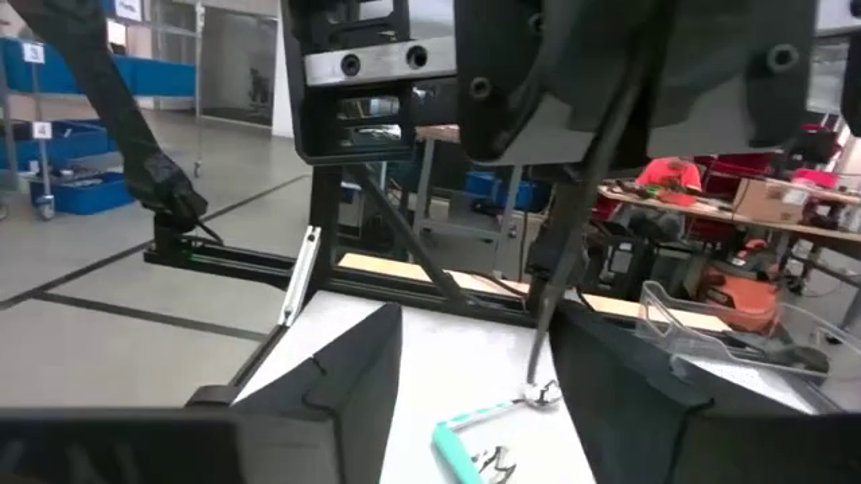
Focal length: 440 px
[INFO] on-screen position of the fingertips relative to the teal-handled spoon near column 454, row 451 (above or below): above
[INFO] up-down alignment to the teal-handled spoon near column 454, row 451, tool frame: down by 25.7 cm
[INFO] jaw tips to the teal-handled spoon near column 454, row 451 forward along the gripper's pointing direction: 20.5 cm
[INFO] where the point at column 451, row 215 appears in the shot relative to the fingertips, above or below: above
